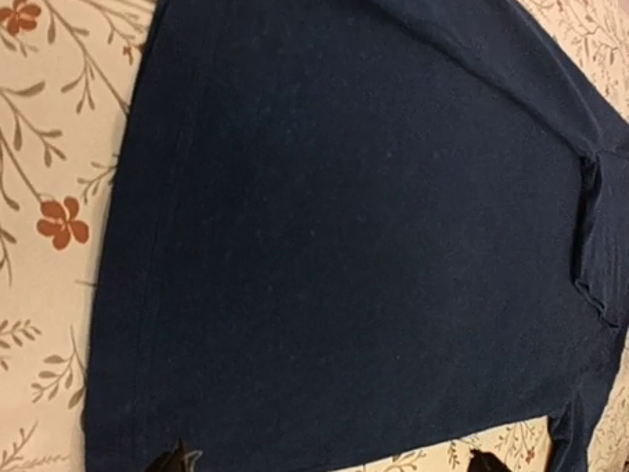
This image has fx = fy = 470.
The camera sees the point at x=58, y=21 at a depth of 14.0 centimeters.
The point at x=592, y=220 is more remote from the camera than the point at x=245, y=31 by 19.6 centimeters.
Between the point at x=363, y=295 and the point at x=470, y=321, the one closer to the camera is the point at x=363, y=295.
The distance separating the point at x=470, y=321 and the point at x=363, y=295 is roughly 9.8 centimeters.
